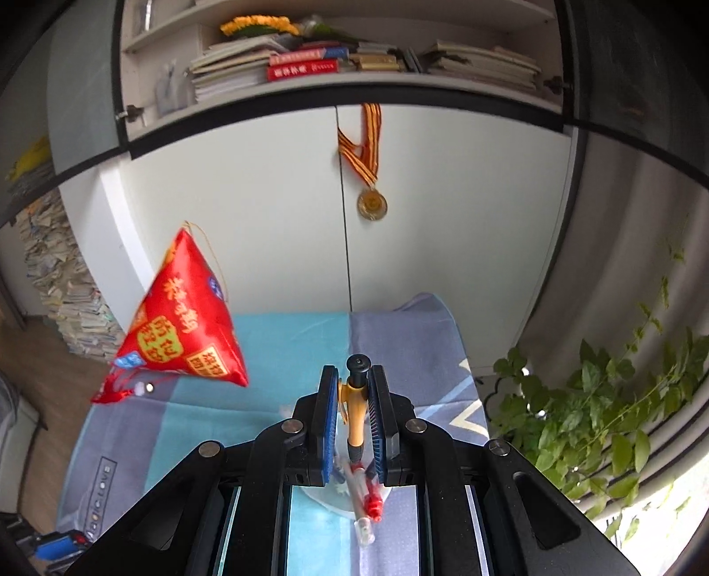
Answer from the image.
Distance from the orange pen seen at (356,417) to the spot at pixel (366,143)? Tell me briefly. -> Somewhere around 45.9 centimeters.
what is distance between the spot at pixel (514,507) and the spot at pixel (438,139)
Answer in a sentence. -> They're about 53.3 centimeters apart.
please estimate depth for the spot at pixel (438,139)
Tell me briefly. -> 42.3 centimeters or so.
